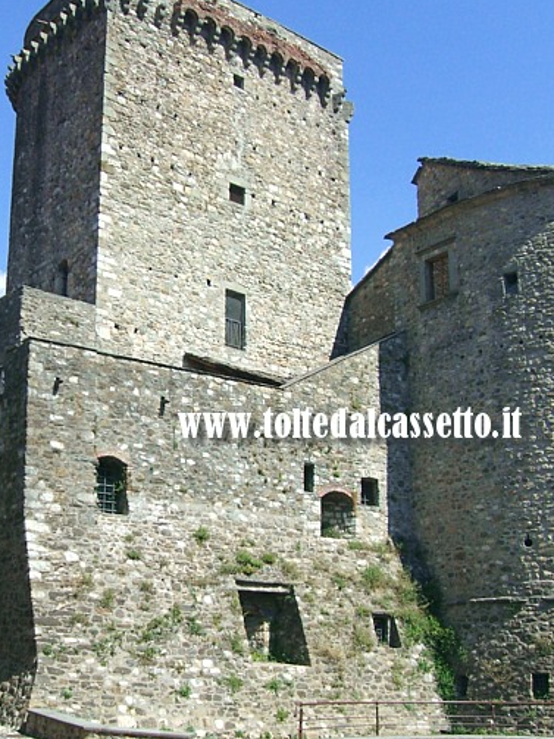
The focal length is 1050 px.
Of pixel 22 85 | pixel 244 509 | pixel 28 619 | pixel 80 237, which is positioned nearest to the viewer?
pixel 28 619

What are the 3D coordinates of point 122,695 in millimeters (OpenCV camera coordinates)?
(-2657, 5617, 18058)

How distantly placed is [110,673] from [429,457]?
9.69 m

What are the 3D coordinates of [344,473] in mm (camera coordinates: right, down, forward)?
(1527, 2357, 23677)

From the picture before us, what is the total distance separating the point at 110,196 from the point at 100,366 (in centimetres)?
673

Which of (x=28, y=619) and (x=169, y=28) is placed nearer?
(x=28, y=619)

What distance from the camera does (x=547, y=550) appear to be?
22.1 metres

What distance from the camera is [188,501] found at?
68.3 ft

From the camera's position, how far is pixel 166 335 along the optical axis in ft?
84.0

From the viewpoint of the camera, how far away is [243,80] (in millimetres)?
29555

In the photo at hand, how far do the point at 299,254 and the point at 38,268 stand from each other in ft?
23.7

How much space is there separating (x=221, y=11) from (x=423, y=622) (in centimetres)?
1738

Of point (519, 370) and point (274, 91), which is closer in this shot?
point (519, 370)

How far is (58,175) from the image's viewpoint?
2750 cm

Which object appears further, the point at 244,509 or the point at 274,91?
the point at 274,91

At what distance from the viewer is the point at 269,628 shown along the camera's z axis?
2161cm

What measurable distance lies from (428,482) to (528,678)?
5.03 metres

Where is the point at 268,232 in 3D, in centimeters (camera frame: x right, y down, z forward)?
(-24, -378, 2896)

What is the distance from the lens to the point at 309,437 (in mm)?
23325

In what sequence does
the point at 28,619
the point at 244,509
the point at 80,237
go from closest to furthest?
the point at 28,619
the point at 244,509
the point at 80,237

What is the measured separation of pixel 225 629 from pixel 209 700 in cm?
148

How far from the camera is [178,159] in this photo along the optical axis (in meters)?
27.3

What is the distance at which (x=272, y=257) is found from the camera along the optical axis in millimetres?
28856
